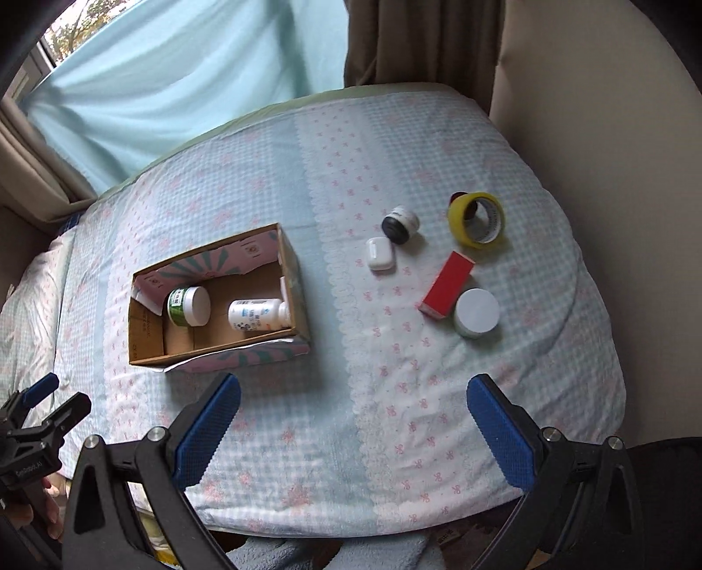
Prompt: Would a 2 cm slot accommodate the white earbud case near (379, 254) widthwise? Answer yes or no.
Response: No.

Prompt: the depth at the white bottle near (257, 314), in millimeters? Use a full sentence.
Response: From the viewpoint of this photo, the white bottle near (257, 314) is 388 mm away.

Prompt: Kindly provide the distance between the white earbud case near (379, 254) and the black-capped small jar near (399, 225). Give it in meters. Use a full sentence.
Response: A straight line from the white earbud case near (379, 254) to the black-capped small jar near (399, 225) would be 0.058 m long.

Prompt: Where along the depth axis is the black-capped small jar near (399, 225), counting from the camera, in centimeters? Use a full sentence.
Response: Seen from the camera, the black-capped small jar near (399, 225) lies at a depth of 41.1 cm.

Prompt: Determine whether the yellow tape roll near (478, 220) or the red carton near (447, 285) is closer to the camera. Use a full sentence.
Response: Between the yellow tape roll near (478, 220) and the red carton near (447, 285), the one more in the foreground is the red carton.

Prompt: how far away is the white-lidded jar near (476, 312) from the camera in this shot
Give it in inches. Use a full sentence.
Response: The white-lidded jar near (476, 312) is at a depth of 14.2 in.

